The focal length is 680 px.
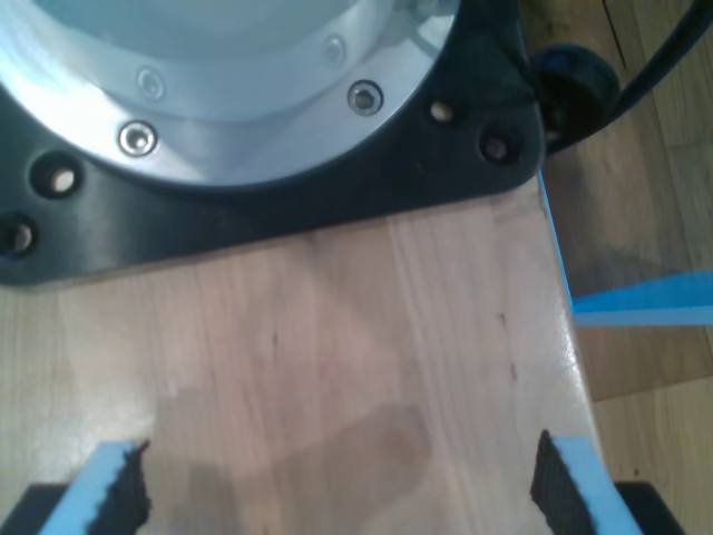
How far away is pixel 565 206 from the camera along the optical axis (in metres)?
1.095

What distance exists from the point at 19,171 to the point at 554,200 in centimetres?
101.7

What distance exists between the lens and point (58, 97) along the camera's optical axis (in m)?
0.154

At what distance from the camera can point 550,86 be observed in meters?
0.175

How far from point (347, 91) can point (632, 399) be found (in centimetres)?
106.0

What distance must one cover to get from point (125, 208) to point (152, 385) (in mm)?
44

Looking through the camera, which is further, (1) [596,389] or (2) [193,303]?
(1) [596,389]

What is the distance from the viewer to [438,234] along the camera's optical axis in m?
0.178

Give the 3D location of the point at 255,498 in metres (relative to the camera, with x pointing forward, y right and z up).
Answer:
(0.169, -0.025, -0.056)

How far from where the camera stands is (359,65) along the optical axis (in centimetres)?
12.7

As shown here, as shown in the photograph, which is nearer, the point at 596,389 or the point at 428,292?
the point at 428,292

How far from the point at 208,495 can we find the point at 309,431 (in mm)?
29

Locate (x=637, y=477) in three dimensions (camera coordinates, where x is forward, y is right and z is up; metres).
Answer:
(1.069, 0.436, -0.319)

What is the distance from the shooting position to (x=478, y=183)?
175 mm

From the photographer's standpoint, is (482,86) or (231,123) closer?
(231,123)

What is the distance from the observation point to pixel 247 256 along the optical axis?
0.173 meters

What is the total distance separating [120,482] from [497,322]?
101mm

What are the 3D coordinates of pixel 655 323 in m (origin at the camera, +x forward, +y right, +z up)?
(0.575, 0.250, -0.043)

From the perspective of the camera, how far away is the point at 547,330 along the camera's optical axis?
0.179 m

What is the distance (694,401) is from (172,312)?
3.594 ft

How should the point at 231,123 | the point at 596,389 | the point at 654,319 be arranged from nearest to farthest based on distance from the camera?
the point at 231,123
the point at 654,319
the point at 596,389

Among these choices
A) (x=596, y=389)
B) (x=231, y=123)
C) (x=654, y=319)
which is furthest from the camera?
(x=596, y=389)

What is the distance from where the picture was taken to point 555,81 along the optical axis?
175 mm
